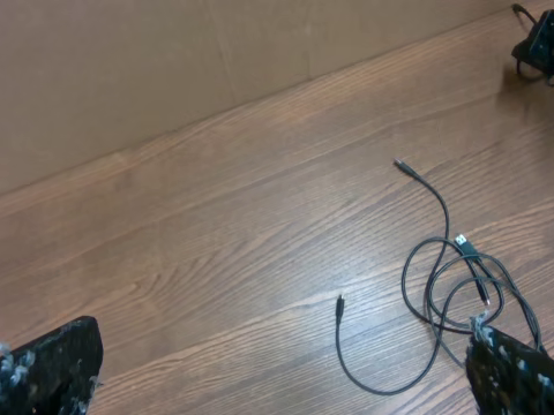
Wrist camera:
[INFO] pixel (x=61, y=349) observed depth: 81 millimetres
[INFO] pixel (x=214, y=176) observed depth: 652 millimetres
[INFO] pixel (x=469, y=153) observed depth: 608 millimetres
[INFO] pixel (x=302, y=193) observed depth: 618 millimetres
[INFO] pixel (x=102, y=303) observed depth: 586 millimetres
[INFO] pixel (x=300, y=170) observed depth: 636 millimetres
